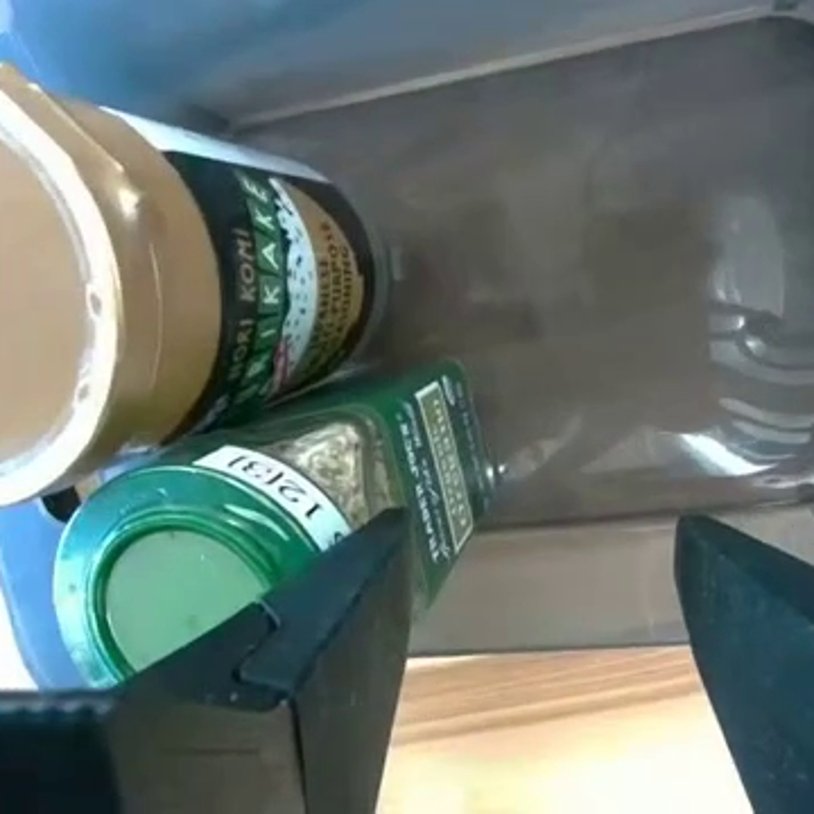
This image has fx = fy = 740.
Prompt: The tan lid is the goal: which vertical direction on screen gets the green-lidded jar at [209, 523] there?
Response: up

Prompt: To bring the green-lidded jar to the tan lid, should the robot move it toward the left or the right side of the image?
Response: left

